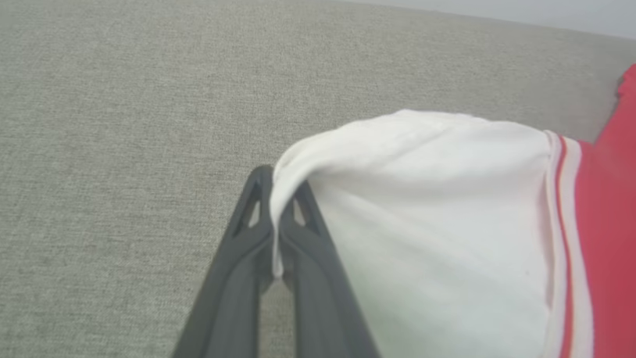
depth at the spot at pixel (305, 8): 37.2 centimeters
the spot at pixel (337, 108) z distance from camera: 25.7 centimeters
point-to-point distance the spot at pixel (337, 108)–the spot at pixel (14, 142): 19.5 centimeters
